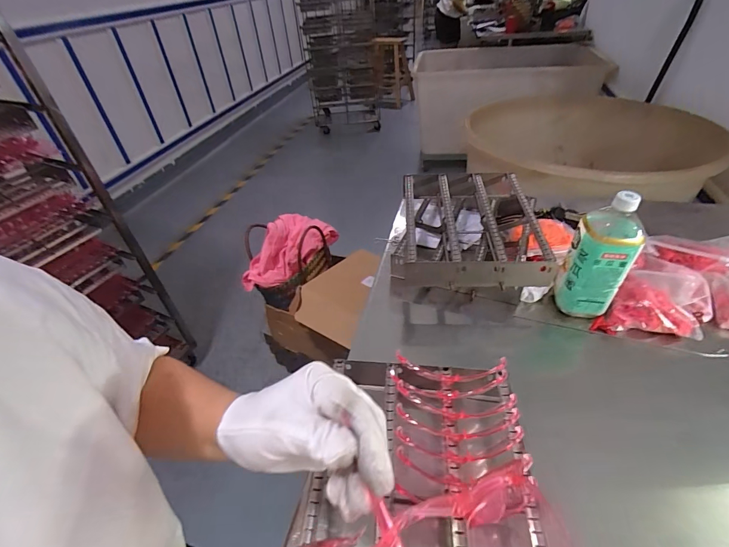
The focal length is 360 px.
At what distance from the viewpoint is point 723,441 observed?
471 millimetres

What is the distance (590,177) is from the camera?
3.409 ft

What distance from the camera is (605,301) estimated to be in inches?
23.75

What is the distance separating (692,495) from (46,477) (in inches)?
24.83

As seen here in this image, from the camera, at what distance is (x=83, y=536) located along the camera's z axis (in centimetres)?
20.5

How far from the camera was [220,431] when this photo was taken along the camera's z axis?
0.818 ft

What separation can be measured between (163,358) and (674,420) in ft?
2.199

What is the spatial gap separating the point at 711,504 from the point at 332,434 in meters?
0.508

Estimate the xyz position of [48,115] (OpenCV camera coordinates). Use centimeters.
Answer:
(-84.6, -42.2, 95.8)

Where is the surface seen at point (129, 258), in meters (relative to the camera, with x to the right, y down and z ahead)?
(-0.814, -0.053, 1.240)

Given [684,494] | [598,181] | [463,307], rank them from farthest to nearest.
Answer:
[598,181], [463,307], [684,494]

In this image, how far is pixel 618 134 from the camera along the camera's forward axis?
64.92 inches

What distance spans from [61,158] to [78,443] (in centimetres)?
115.7

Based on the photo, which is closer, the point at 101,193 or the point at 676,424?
the point at 676,424

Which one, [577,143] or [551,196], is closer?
[551,196]

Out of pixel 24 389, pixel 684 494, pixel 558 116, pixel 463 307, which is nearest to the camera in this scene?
pixel 24 389

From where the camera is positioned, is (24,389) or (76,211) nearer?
(24,389)

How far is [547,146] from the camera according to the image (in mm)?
1783

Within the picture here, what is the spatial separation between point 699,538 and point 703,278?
0.445 metres

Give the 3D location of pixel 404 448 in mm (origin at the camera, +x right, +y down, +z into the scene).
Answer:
(41, 181, 372)

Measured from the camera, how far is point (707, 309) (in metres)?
0.614

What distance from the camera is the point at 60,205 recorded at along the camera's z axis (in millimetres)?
1086

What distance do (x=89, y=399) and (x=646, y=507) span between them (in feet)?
1.929
